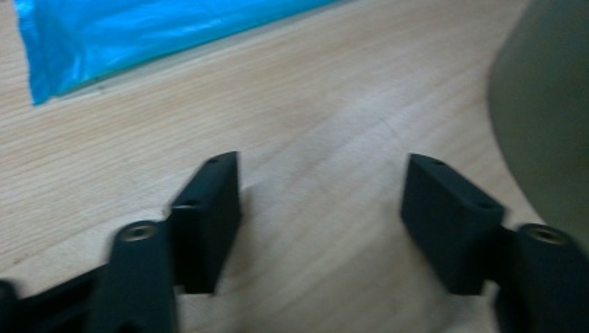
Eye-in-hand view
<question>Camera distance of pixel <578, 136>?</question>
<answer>The camera is 0.088 m from pixel <578, 136>.</answer>
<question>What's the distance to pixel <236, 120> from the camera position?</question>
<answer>The depth is 0.123 m.</answer>
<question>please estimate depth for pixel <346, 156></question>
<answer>I'd say 0.117 m.</answer>
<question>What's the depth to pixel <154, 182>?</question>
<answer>I'd estimate 0.112 m.</answer>
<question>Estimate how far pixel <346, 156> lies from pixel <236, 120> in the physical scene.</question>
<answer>It comes to 0.047 m.</answer>
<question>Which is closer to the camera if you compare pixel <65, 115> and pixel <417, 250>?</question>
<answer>Pixel <417, 250> is closest.</answer>
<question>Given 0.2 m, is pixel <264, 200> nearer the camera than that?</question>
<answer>Yes</answer>
